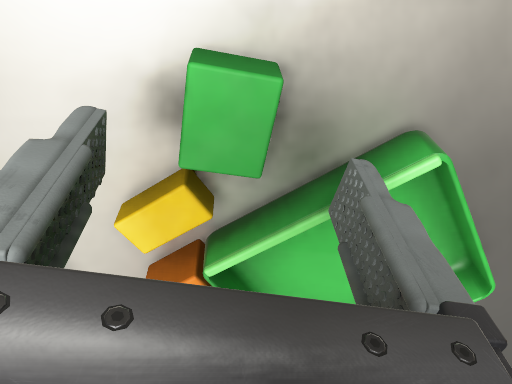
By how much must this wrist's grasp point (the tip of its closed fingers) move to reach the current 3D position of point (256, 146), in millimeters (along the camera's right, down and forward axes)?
(11, -10, 19)

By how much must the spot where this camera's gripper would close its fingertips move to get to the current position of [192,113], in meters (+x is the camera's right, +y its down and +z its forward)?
(-0.016, -0.023, 0.008)

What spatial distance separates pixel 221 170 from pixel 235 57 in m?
0.05

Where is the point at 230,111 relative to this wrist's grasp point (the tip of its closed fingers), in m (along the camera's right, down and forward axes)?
(0.000, -0.024, 0.009)

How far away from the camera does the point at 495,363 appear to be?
69mm

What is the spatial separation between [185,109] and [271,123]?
37 mm

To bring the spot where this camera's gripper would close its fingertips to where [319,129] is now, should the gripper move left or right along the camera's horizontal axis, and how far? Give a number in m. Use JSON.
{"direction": "right", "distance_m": 0.044}

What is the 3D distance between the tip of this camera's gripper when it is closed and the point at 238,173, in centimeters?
2.7

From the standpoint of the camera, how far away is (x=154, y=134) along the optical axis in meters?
0.19

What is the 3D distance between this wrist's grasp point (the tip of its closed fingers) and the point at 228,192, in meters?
0.07

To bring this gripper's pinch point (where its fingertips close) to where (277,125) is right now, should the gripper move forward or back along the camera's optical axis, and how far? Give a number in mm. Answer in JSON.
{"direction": "forward", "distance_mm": 42}

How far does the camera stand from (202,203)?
19.6 centimetres

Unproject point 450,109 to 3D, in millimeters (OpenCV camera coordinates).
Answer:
(100, -43, 194)

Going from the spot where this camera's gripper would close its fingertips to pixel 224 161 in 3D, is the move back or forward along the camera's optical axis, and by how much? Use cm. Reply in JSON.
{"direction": "forward", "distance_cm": 2.2}

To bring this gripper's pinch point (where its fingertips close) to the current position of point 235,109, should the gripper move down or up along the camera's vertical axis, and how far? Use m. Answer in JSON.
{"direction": "up", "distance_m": 0.024}

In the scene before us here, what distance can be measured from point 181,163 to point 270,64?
60mm

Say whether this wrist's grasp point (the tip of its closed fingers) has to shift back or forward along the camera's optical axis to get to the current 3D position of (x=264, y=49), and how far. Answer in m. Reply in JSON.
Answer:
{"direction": "forward", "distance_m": 0.020}

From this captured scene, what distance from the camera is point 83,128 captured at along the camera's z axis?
12.2 cm

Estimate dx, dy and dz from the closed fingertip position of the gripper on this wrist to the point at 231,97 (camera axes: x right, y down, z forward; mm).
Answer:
(1, -29, 5)

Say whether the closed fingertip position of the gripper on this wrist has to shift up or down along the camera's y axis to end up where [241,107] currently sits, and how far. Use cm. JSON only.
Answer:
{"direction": "up", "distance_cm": 2.5}
